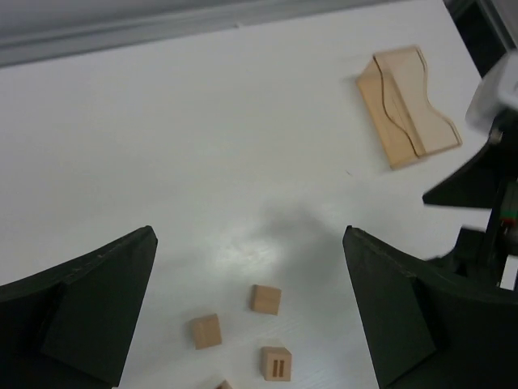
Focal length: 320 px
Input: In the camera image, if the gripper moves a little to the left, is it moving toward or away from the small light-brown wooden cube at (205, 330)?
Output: toward
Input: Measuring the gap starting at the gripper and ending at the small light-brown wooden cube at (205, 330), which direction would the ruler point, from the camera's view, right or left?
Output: left
